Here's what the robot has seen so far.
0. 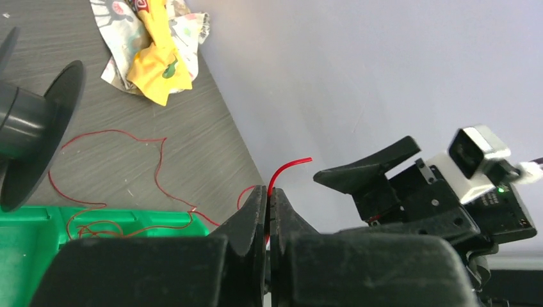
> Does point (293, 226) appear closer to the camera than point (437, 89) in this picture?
yes
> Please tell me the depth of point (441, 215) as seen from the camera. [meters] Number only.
0.256
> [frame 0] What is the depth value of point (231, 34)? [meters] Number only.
0.739
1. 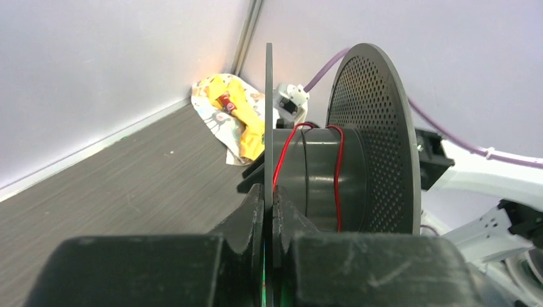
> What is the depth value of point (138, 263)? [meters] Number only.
0.032
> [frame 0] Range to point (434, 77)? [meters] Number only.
0.597
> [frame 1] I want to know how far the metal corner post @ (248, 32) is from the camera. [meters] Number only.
0.902
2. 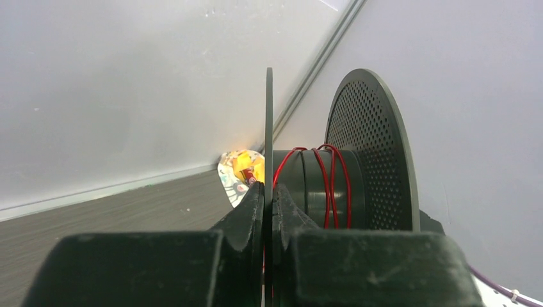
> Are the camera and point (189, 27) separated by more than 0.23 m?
yes
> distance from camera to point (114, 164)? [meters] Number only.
0.660
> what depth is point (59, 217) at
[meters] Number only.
0.571
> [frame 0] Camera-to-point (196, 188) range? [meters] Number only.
0.647
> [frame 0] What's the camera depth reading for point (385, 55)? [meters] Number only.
0.617
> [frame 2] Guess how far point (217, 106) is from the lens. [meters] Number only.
0.757
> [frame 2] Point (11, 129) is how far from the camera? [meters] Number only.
0.456
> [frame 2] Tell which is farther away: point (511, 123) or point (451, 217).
point (451, 217)
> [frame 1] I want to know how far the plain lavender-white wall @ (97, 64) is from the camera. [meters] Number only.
0.551
